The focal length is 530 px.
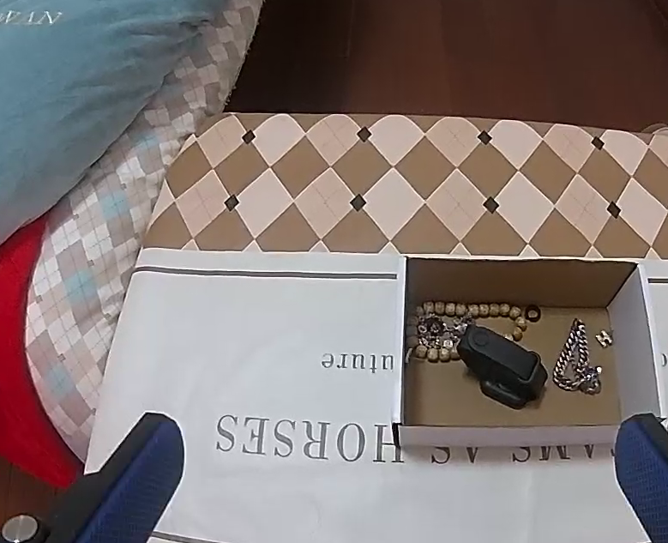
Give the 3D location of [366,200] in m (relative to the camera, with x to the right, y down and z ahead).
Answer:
(0.029, -0.065, 0.478)

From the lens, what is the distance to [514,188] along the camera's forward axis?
46.7 cm

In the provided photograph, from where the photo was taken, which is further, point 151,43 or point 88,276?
point 151,43

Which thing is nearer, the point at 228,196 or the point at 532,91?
the point at 228,196

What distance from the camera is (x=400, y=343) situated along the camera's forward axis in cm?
33.1

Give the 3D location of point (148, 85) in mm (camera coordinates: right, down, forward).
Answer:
(-205, -199, 522)

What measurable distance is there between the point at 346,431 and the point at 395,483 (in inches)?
2.11

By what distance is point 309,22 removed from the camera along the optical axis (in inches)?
53.92

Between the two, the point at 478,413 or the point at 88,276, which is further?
the point at 88,276

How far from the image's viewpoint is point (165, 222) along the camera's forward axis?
0.492 meters

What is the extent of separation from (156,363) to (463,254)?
27.6 cm

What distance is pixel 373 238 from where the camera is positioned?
0.458 m

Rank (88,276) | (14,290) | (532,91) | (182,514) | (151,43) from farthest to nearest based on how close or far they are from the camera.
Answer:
(532,91) → (151,43) → (88,276) → (14,290) → (182,514)

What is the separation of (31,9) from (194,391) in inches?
16.41

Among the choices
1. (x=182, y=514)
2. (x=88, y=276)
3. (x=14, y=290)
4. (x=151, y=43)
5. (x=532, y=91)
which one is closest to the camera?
(x=182, y=514)

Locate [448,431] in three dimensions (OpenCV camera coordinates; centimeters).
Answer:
(6.9, 9.9, 30.9)

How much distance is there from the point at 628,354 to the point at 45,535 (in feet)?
1.261

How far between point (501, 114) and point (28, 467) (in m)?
1.144

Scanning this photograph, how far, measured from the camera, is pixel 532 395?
0.353 meters

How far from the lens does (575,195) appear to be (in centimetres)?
45.5

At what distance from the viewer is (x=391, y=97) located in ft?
3.894

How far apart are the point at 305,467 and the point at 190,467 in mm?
90

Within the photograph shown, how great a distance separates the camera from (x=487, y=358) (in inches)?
13.35
